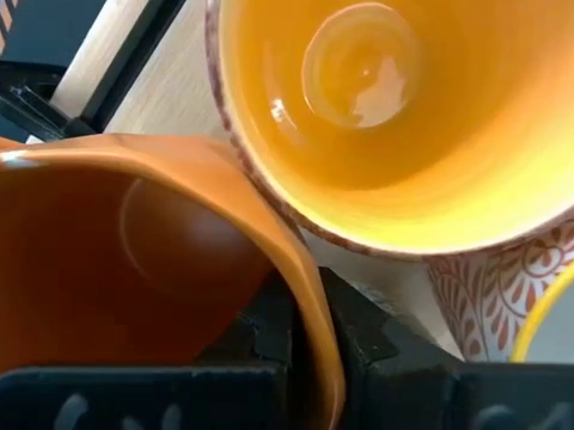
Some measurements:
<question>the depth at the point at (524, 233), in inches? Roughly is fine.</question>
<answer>Looks like 3 inches.</answer>
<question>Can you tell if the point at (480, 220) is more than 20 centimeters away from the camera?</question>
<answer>no</answer>
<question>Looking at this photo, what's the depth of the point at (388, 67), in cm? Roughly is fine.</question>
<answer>I'd estimate 15 centimeters.</answer>
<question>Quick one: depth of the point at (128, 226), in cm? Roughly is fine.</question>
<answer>Estimated at 15 centimeters.</answer>
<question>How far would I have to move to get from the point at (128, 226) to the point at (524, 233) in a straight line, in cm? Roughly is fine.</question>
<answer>Somewhere around 13 centimeters.</answer>
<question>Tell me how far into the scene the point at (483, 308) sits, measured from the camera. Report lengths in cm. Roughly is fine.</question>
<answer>Roughly 10 centimeters.</answer>
